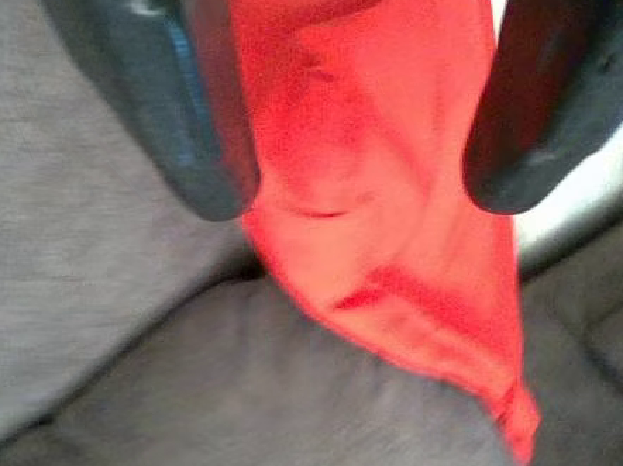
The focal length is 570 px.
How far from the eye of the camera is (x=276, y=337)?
11.20 inches

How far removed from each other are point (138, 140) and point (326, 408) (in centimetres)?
22.4

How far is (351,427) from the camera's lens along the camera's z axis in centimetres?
27.1

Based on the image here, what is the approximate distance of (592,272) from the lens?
3.123 feet

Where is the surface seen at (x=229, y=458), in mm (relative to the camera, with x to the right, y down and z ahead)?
(-37, 102, 261)

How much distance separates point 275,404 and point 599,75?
0.235 meters

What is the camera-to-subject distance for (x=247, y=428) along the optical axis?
0.265 metres

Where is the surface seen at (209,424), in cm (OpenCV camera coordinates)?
(-4.7, 8.8, 26.7)

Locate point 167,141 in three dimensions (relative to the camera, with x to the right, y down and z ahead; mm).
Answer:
(-18, -11, 70)

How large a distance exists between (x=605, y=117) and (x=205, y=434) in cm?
24.0

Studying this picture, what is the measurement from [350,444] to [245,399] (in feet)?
0.174

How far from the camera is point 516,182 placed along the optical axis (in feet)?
0.290

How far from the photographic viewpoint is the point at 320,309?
0.233 meters

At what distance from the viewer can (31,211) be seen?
211 millimetres

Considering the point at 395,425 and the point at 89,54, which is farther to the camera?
the point at 395,425

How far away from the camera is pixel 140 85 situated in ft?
0.203

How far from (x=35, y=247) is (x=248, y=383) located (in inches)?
4.42

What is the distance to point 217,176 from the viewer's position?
0.082 meters
